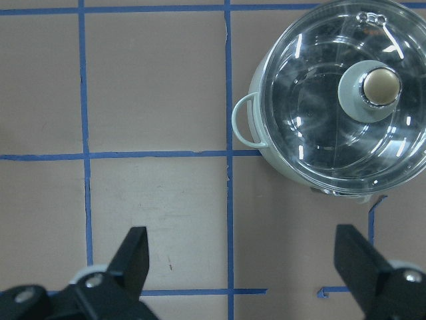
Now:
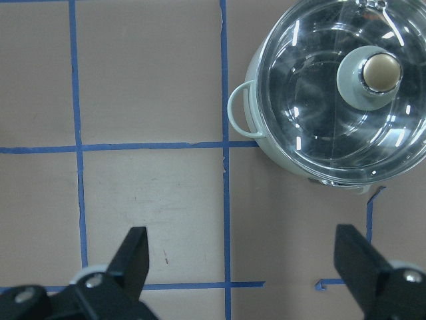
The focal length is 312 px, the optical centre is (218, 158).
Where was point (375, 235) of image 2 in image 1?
[377, 243]
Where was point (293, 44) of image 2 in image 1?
[296, 56]
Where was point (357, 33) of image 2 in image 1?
[359, 46]
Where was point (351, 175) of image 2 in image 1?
[352, 185]
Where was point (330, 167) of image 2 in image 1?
[332, 176]
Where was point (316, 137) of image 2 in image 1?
[318, 146]
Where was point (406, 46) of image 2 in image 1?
[406, 59]
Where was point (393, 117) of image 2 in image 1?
[394, 128]
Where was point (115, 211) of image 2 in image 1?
[121, 218]
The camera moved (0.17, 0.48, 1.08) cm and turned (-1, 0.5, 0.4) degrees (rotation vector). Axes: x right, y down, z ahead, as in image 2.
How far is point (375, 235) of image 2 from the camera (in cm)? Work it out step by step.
Same point in image 1: (377, 243)
Lens distortion: small
Without the rotation = (377, 243) rotated by (1, -0.5, -0.4) degrees = (373, 236)
Disparity in x = 373 − 375 = -2 px, too small to triangulate
Estimated depth ≈ 52.4 cm
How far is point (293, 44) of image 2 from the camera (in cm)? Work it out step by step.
Same point in image 1: (296, 56)
Lens distortion: small
Without the rotation = (296, 56) rotated by (1, -0.5, -0.4) degrees = (293, 50)
Disparity in y = 50 − 44 = 6 px, too small to triangulate
Estimated depth ≈ 40.3 cm
